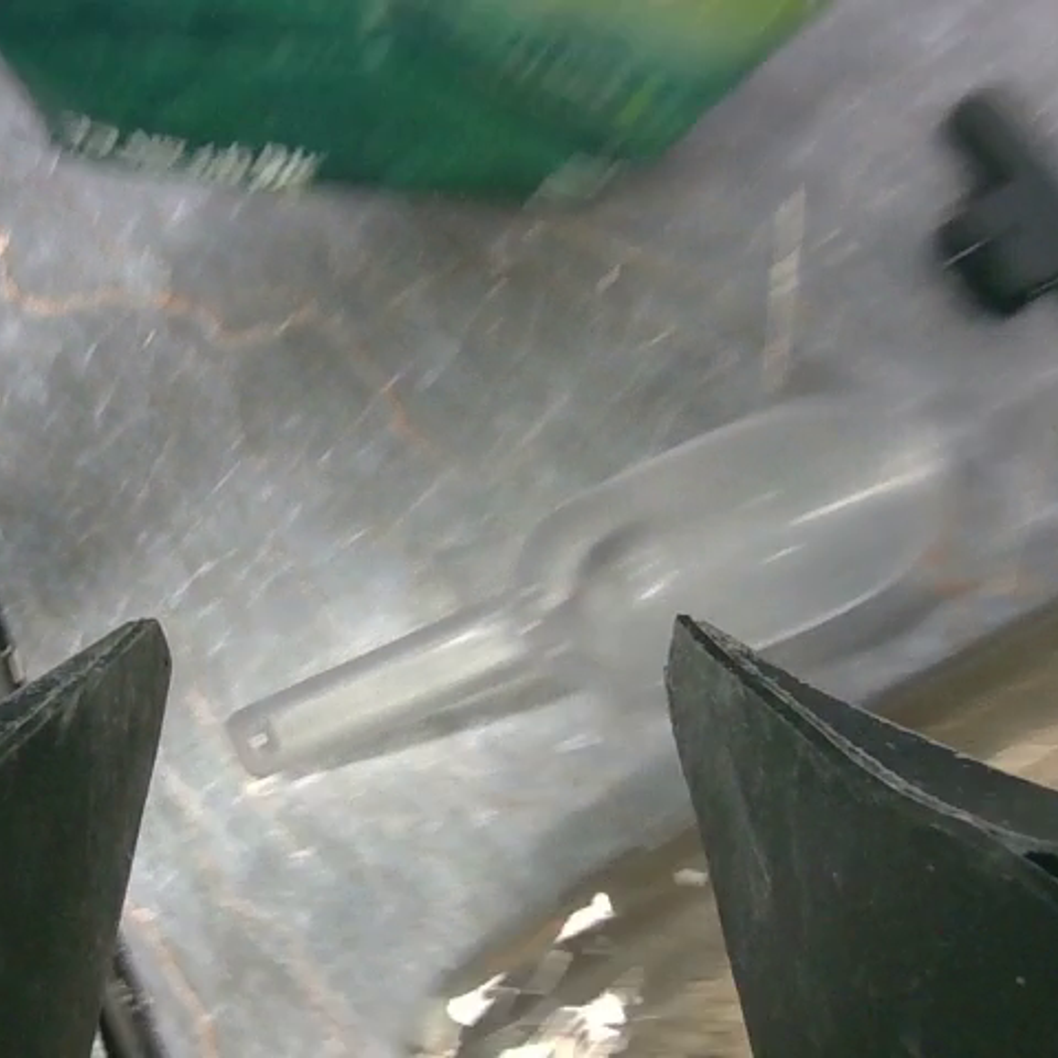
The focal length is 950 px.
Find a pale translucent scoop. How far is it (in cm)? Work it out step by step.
Pixel: (765, 530)
Opposite edges: (244, 761), (945, 474)
Size in the image = √((945 − 244)² + (761 − 474)²) = 757 px
Real size ≈ 24.8 cm
Depth = focal length × real size ÷ size in the image = 950 × 24.8 ÷ 757 = 31.1 cm
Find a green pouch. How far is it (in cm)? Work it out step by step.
Pixel: (461, 98)
Opposite edges: (36, 100), (717, 100)
Size in the image = 717 − 36 = 681 px
Real size ≈ 16.9 cm
Depth = focal length × real size ÷ size in the image = 950 × 16.9 ÷ 681 = 23.6 cm
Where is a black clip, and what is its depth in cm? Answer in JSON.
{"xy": [1026, 241], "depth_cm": 27.4}
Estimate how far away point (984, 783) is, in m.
0.09
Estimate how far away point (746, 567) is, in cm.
29.6
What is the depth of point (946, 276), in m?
0.29
